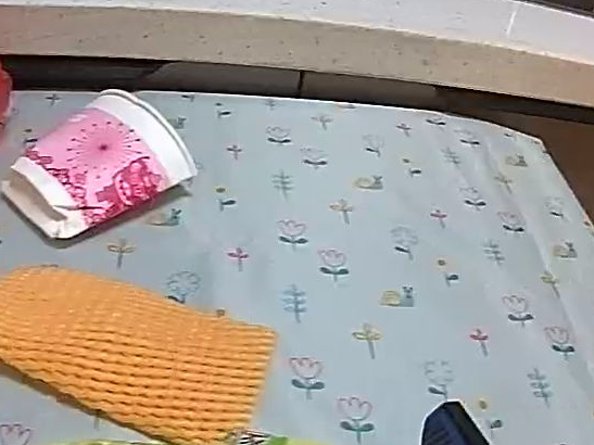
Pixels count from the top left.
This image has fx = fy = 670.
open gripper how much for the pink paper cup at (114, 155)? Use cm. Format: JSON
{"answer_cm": 9.5}
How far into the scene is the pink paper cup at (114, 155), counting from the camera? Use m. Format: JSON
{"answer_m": 0.365}
